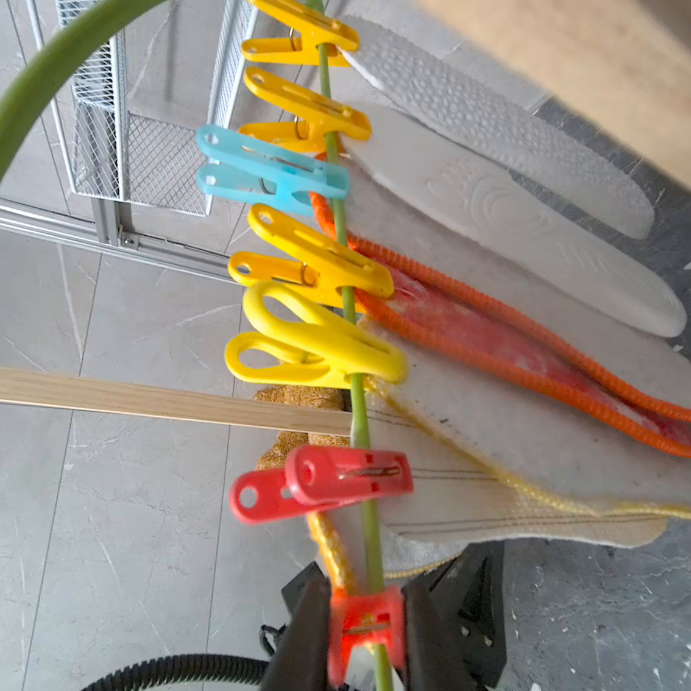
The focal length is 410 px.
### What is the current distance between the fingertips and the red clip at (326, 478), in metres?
0.031 m.

